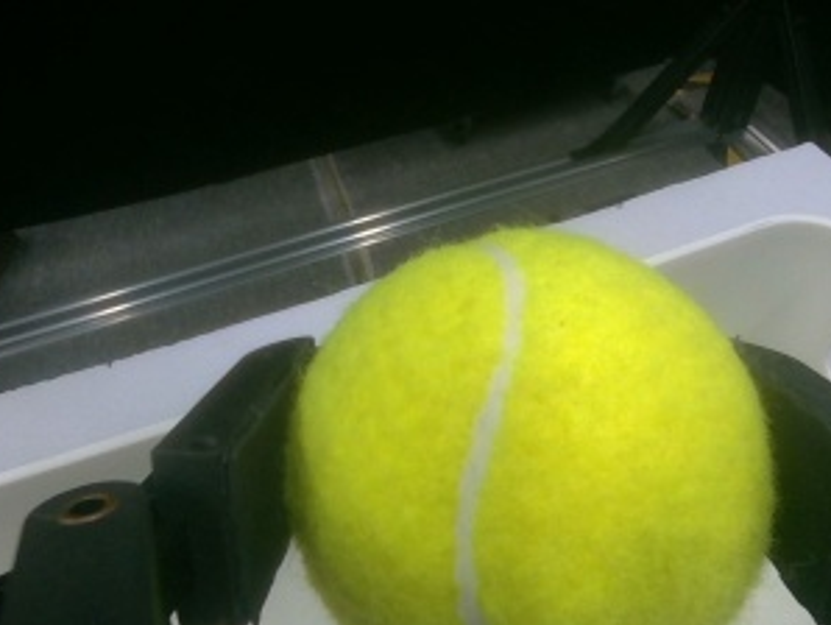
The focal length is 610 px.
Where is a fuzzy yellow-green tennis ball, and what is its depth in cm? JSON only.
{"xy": [531, 461], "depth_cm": 6.4}
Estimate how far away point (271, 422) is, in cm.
7.7
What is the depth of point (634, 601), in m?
0.07
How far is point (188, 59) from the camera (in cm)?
91.1
